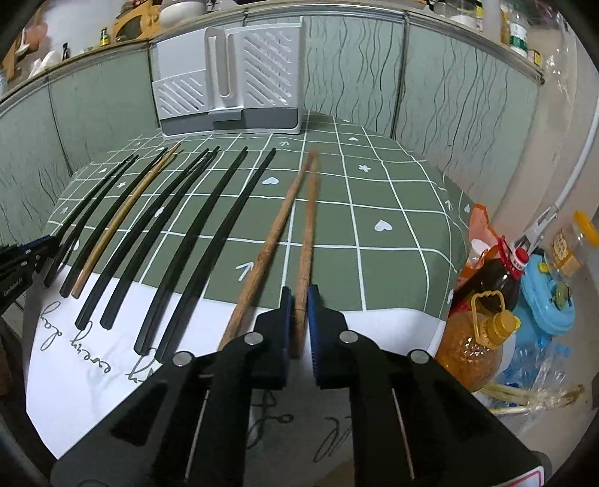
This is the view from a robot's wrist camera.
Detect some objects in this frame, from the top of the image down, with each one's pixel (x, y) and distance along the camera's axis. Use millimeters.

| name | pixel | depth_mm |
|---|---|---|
| orange plastic bag | [479, 228] | 496 |
| black chopstick | [178, 321] | 113 |
| black chopstick | [146, 335] | 104 |

